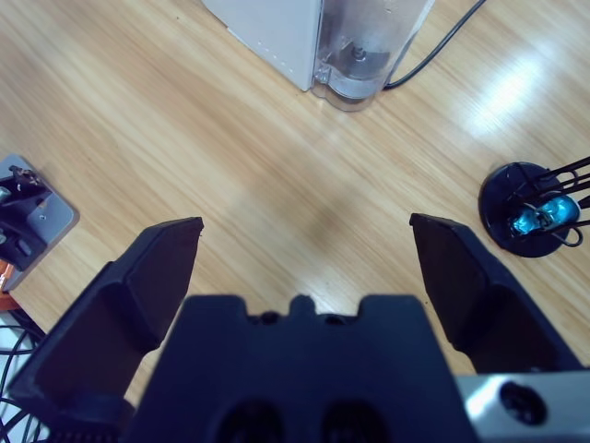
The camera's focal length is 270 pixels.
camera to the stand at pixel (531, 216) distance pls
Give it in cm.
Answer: Relative to the camera, the stand at pixel (531, 216) sits at a depth of 27.3 centimeters.
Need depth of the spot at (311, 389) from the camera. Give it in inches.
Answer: The depth of the spot at (311, 389) is 1.8 inches.
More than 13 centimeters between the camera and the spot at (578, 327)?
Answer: Yes
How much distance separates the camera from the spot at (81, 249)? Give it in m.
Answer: The spot at (81, 249) is at a depth of 0.285 meters.
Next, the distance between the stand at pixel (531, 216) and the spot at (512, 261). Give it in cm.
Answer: The estimated distance from the spot at (512, 261) to the stand at pixel (531, 216) is 6.0 centimeters.
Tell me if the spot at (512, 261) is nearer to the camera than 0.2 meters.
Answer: No
